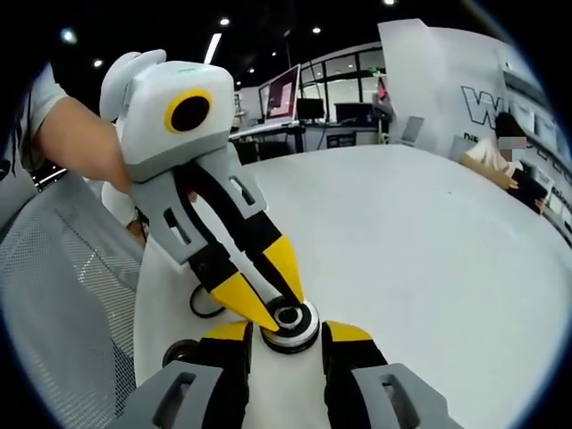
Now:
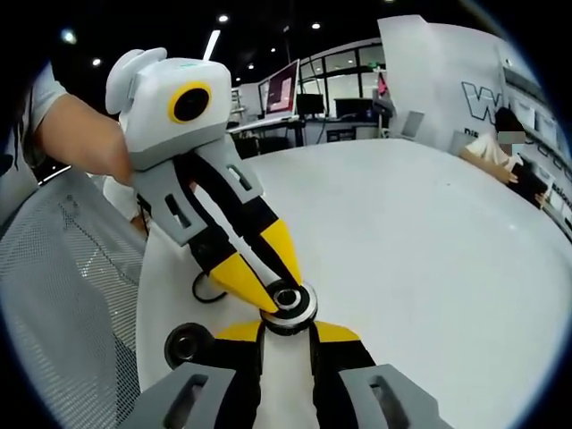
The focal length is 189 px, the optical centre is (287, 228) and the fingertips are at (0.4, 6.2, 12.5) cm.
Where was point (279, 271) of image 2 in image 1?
[280, 288]
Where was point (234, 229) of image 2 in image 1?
[236, 243]
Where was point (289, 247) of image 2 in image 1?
[292, 264]
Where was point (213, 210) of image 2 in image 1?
[213, 225]
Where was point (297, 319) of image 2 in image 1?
[298, 338]
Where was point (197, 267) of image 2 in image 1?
[195, 280]
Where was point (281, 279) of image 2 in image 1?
[283, 295]
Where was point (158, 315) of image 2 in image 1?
[156, 329]
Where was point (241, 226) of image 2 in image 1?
[243, 241]
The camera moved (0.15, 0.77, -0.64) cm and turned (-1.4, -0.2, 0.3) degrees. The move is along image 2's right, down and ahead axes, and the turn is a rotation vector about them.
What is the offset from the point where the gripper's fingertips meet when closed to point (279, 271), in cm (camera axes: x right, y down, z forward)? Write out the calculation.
In image 1: (280, 288)
Lens distortion: too large to triangulate
Depth ≈ 13.4 cm
Right of the camera = (x - centre x) × depth / focal length = (279 - 287) × 13.4 / 189 = -0.6 cm
Down from the camera = (y - centre y) × depth / focal length = (271 - 228) × 13.4 / 189 = 3.0 cm
Offset = (right, down, depth) - fingertips = (-0.6, 3.0, 13.4) - (0.4, 6.2, 12.5) = (-1.0, -3.2, 0.9) cm
Between the fingers? no
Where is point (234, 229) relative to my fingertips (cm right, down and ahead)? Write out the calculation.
In image 1: (236, 243)
Lens distortion: too large to triangulate
Depth ≈ 14.1 cm
Right of the camera = (x - centre x) × depth / focal length = (234 - 287) × 14.1 / 189 = -4.0 cm
Down from the camera = (y - centre y) × depth / focal length = (229 - 228) × 14.1 / 189 = 0.1 cm
Offset = (right, down, depth) - fingertips = (-4.0, 0.1, 14.1) - (0.4, 6.2, 12.5) = (-4.4, -6.1, 1.6) cm
Between the fingers? no
